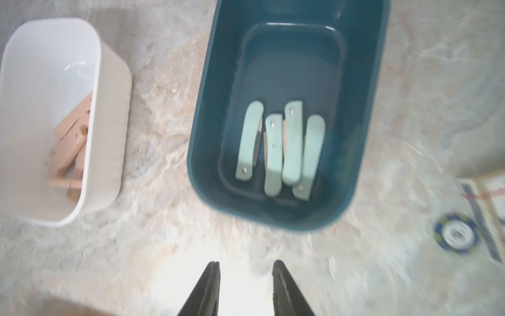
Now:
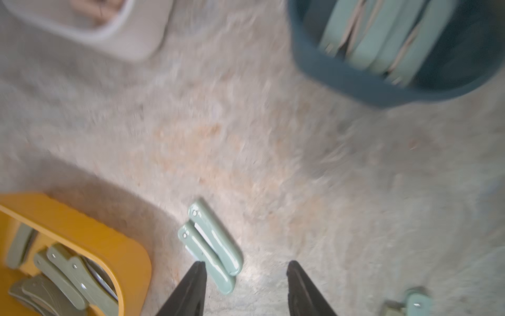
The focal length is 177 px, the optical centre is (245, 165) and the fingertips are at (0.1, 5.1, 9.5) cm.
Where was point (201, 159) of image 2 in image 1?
[168, 275]
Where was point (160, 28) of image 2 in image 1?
[117, 180]
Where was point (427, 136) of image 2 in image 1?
[345, 220]
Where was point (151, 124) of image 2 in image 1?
[124, 253]
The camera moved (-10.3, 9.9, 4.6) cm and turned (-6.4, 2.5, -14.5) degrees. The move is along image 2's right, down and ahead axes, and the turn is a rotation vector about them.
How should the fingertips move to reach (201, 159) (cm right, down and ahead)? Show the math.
Match in image 1: (168, 275)
Lens distortion: small, but non-square pixels can throw off triangulation
Depth by eye ≈ 23.3 cm
Right of the camera = (x − centre x) × depth / focal length = (201 − 245) × 23.3 / 177 = -5.8 cm
Down from the camera = (y − centre y) × depth / focal length = (159 − 165) × 23.3 / 177 = -0.8 cm
Offset = (right, down, depth) − fingertips = (-5.8, -0.8, 23.3) − (0.1, 5.1, 9.5) = (-5.9, -5.9, 13.8) cm
Would closing now pinch that exact spot? no
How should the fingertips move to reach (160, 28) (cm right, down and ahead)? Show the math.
Match in image 1: (117, 180)
Lens distortion: small, but non-square pixels can throw off triangulation
Depth by eye ≈ 21.5 cm
Right of the camera ≈ -10.4 cm
Down from the camera ≈ -15.5 cm
Offset = (right, down, depth) − fingertips = (-10.4, -15.5, 21.5) − (0.1, 5.1, 9.5) = (-10.5, -20.6, 12.0) cm
Would closing now pinch that exact spot? no
